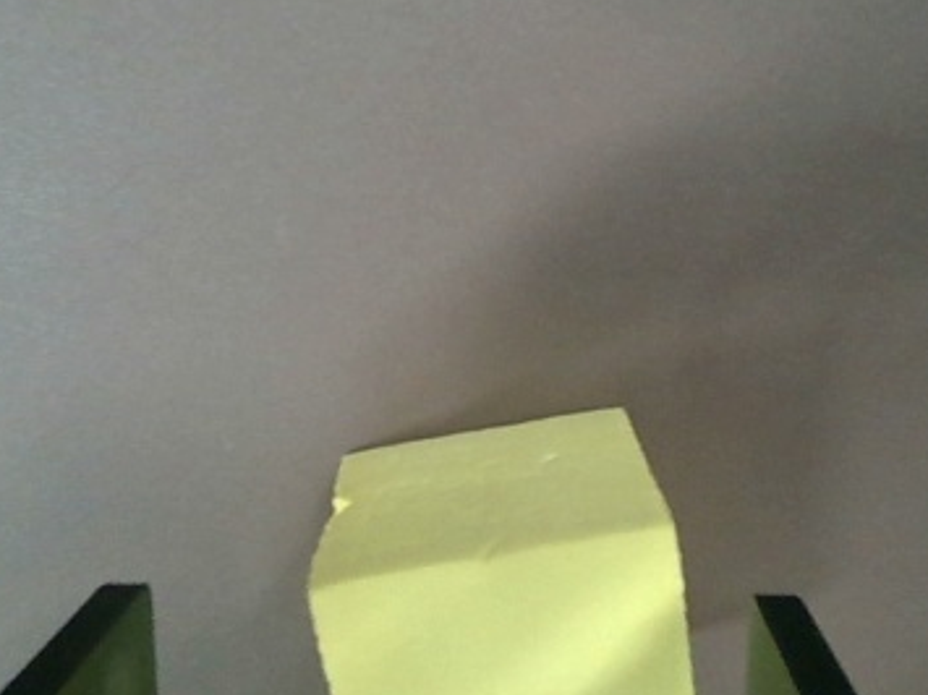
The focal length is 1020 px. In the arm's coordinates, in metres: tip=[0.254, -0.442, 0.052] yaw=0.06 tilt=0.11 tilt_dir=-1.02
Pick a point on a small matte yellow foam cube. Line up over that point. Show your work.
Small matte yellow foam cube: at (508, 651)
Spot straight below the gripper: (451, 638)
Error right in the picture ≈ 0.010 m
Error up in the picture ≈ -0.003 m
Picture right, in the arm's axes = (cos(yaw), sin(yaw)) = (cos(0.06), sin(0.06)) = (0.998, 0.060)
Picture up, in the arm's axes = (-sin(yaw), cos(yaw)) = (-0.060, 0.998)
Move = error right × picture right + error up × picture up = 0.010 × (0.998, 0.060) + (-0.003) × (-0.060, 0.998) = (0.010, -0.002) m
New position = tip + move = (0.254, -0.442) + (0.010, -0.002) = (0.264, -0.444) m
Length of the move = √(0.010² + (-0.002)²) = 0.010 m
Lined up to begin with (within 0.02 m)? 0.010 < 0.02, so yes
